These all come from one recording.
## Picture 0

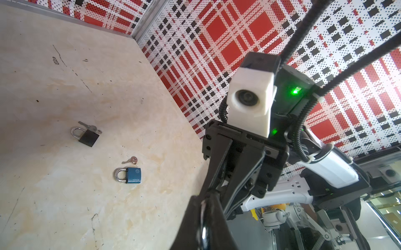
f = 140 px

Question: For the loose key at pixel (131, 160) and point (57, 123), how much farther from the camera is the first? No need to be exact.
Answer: Roughly 9 cm.

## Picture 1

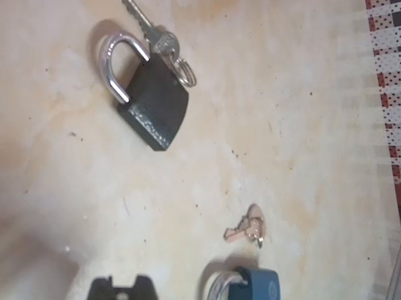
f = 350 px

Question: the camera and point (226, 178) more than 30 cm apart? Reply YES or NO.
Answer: NO

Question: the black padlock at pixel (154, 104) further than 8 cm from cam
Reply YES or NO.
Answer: YES

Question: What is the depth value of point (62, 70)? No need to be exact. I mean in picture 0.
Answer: The camera is 36 cm from point (62, 70).

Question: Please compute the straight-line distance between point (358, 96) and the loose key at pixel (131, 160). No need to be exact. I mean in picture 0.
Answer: About 81 cm.

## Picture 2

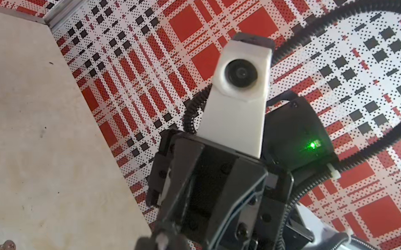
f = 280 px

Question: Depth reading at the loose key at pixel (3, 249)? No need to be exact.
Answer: 39 cm or so.

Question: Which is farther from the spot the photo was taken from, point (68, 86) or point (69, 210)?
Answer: Point (68, 86) is farther.

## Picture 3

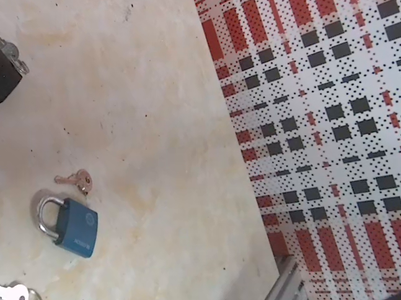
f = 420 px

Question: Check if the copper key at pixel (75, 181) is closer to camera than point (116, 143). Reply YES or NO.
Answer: YES

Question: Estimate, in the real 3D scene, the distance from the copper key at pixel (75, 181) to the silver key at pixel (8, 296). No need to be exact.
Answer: It's about 11 cm.

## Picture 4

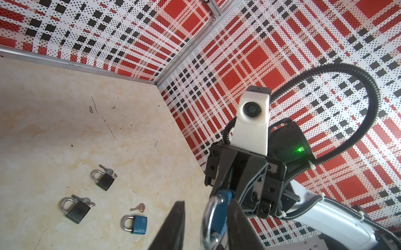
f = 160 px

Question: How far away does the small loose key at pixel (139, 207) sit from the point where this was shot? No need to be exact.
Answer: It's about 45 cm away.

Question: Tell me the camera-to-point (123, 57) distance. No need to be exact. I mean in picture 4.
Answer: Depth: 66 cm.

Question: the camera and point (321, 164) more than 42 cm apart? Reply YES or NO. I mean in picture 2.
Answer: NO

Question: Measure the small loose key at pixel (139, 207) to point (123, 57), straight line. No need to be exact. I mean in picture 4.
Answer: About 54 cm apart.

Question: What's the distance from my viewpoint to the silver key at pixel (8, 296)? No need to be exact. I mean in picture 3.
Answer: It's roughly 28 cm from the lens.

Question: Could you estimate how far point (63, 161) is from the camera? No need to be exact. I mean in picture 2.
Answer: It's 58 cm away.

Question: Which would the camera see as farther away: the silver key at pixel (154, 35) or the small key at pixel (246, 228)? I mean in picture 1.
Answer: The small key, it's more distant.

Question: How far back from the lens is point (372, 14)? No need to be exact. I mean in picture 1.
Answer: Depth: 54 cm.

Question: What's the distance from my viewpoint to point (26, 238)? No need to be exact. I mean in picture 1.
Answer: It's about 11 cm away.

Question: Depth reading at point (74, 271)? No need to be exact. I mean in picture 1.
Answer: 13 cm or so.

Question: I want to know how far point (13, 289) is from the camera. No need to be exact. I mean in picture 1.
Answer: About 11 cm from the camera.

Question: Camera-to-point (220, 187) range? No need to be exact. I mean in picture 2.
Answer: Approximately 21 cm.

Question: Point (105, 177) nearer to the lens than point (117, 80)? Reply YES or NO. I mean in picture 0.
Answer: YES

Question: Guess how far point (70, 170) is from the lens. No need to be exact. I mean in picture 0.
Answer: Its depth is about 29 cm.

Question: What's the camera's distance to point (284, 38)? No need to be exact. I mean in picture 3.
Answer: Roughly 69 cm.

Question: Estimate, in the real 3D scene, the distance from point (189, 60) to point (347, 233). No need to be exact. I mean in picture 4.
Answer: ~80 cm

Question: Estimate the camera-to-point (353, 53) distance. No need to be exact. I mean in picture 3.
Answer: About 66 cm.

